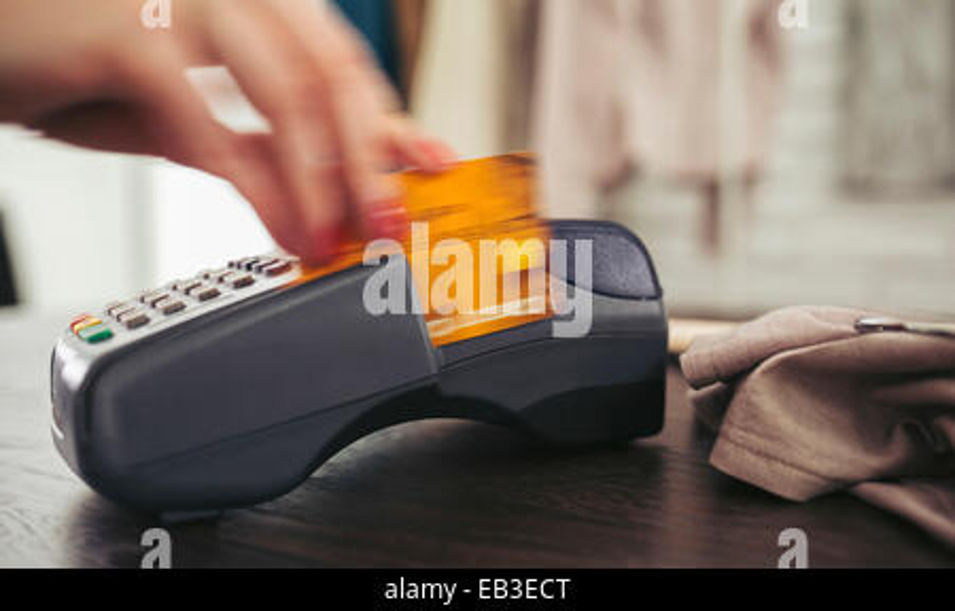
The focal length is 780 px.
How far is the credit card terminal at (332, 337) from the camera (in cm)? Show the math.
Edge pixels: (50, 391), (661, 286)
Physical size ≈ 21.7 cm
Apparent size = √((661 − 50)² + (391 − 286)²) = 620 px
Distance from the camera = focal length × physical size ÷ apparent size = 780 × 21.7 ÷ 620 = 27.3 cm
